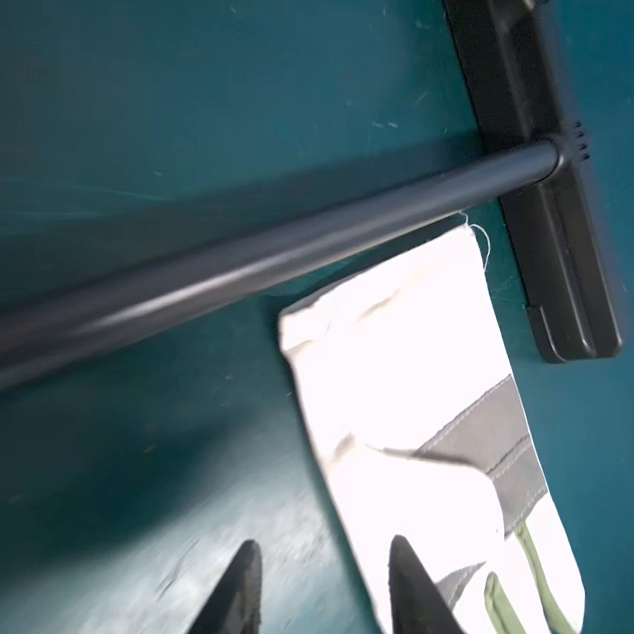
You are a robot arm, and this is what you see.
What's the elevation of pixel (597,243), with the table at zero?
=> 3.8 cm
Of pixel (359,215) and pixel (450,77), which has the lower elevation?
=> pixel (450,77)
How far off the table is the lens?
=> 13.6 cm
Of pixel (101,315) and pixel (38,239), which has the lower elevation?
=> pixel (38,239)
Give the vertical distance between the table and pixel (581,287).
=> 2.8 cm
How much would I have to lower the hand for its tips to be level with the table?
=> 5.0 cm
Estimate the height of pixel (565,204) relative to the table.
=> 3.1 cm
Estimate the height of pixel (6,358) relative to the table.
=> 1.8 cm
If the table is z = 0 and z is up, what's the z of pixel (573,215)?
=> 3.2 cm
